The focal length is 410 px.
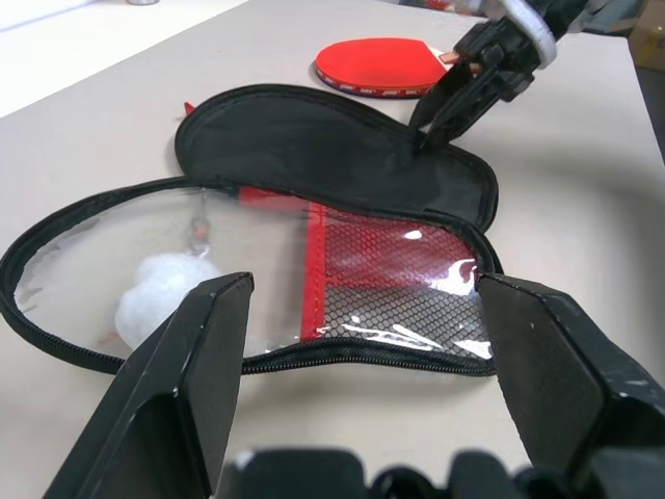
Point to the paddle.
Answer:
(379,64)

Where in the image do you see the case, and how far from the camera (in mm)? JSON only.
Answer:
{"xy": [313, 251], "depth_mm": 239}

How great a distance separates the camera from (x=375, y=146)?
35.6 cm

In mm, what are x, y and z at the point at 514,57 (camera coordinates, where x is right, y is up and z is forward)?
(132, 142, 297)

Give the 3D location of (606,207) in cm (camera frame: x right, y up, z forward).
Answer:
(21.2, 3.5, 31.6)

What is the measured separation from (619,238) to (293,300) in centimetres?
23.7

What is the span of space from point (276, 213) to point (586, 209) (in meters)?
0.235

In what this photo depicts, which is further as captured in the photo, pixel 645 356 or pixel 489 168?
pixel 489 168

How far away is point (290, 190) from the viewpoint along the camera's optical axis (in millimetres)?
282

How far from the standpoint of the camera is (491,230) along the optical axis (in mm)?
293

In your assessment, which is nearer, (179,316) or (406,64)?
(179,316)

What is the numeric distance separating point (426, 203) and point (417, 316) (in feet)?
0.364

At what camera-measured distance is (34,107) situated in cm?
39.6

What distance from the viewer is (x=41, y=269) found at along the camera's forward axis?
0.245m

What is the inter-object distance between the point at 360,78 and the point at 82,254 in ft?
1.073

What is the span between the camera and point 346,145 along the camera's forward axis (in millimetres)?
356

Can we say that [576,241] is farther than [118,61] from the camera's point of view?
No

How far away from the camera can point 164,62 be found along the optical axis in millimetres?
482

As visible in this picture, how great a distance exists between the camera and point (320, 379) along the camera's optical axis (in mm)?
208
